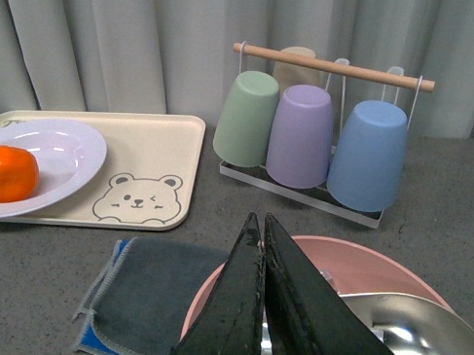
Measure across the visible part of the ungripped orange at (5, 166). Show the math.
Real size ≈ 7.0 cm
Edge pixels: (5, 146), (5, 201)
Size in the image = 201 - 146 = 55 px
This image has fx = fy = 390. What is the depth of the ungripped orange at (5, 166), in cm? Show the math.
Depth = focal length * real size / size in the image = 390 * 7.0 / 55 = 49.6 cm
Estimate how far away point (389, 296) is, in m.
0.273
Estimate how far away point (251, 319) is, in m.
0.065
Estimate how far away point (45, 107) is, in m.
0.704
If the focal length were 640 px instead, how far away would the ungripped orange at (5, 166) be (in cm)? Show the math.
Depth = focal length * real size / size in the image = 640 * 7.0 / 55 = 81.5 cm
